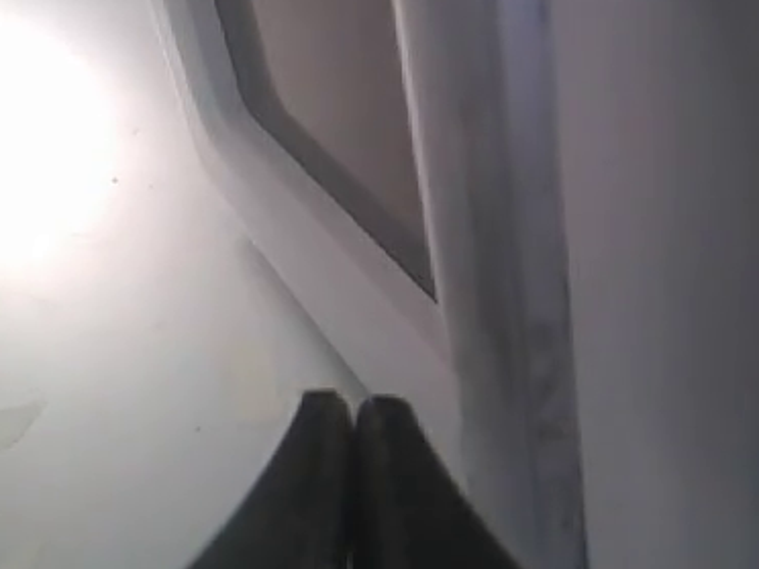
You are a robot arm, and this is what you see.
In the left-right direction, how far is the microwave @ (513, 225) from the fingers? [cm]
That's 2 cm to the right.
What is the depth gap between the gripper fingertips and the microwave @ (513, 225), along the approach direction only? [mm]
About 16 mm, forward only.
